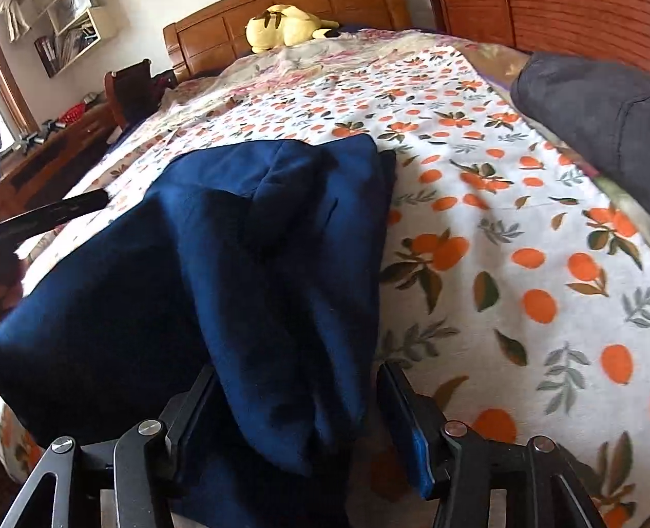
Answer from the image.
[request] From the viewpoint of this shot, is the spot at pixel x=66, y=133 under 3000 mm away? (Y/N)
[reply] Y.
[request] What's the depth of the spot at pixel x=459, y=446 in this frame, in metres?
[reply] 0.07 m.
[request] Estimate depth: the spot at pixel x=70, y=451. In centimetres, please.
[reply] Estimated at 5 cm.
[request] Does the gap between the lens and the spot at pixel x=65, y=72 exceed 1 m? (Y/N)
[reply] Y.
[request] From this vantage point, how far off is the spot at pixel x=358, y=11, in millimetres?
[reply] Looks like 1480 mm.
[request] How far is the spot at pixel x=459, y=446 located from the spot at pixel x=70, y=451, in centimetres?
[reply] approx 10 cm
